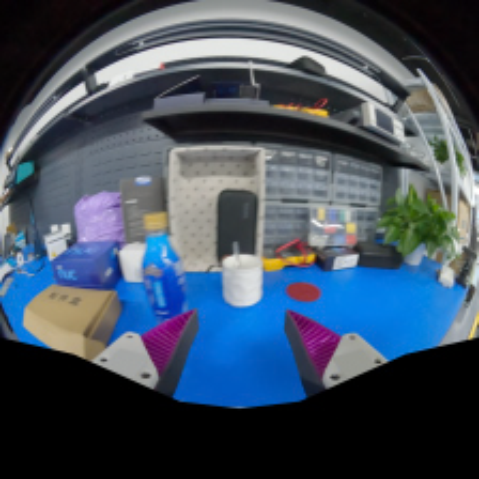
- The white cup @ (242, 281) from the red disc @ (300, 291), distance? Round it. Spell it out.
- Seventeen centimetres.
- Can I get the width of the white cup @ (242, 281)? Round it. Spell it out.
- Eight centimetres.
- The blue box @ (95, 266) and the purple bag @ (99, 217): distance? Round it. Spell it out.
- Twenty-two centimetres.
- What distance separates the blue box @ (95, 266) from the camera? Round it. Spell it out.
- Thirty-three centimetres.
